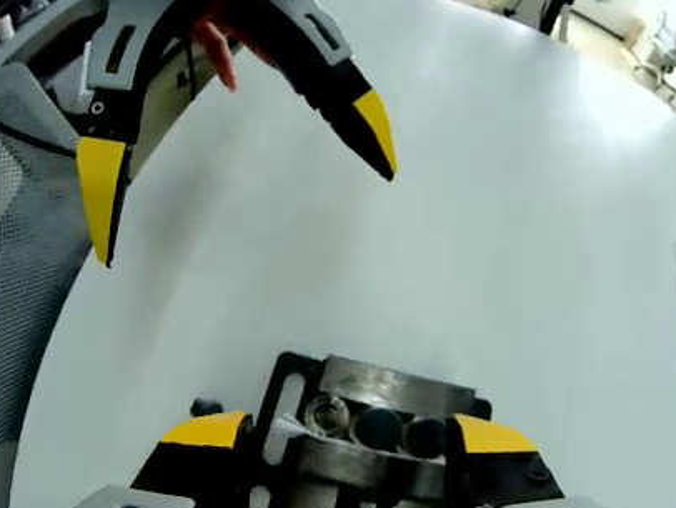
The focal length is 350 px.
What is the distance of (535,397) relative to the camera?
0.20 m

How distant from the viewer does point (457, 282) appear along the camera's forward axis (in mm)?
237

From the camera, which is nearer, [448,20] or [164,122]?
[448,20]

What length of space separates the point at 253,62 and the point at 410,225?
0.26 meters

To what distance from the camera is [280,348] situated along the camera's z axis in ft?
0.69

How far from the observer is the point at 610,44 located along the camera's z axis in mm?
2709

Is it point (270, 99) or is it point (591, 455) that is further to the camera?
point (270, 99)

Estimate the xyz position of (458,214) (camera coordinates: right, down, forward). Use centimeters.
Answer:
(9.5, -3.1, 26.6)

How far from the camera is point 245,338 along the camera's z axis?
0.688 feet

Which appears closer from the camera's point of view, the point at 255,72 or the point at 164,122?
the point at 255,72

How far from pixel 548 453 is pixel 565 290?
0.418ft

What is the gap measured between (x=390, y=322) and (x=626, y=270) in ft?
0.80

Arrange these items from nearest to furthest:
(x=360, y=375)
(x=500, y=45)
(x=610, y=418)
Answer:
(x=360, y=375)
(x=610, y=418)
(x=500, y=45)

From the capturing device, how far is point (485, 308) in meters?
0.23

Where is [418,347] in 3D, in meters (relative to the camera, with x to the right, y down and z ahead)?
(0.051, 0.059, 0.214)

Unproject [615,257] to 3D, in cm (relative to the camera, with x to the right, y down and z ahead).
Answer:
(26.1, 0.4, 25.7)

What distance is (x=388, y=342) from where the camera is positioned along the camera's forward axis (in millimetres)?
215

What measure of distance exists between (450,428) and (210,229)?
0.680ft

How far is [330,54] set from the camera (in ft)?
0.53

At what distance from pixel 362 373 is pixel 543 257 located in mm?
186

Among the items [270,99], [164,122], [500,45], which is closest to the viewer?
[270,99]

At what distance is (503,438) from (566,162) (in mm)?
338

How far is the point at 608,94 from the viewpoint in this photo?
41.6 cm
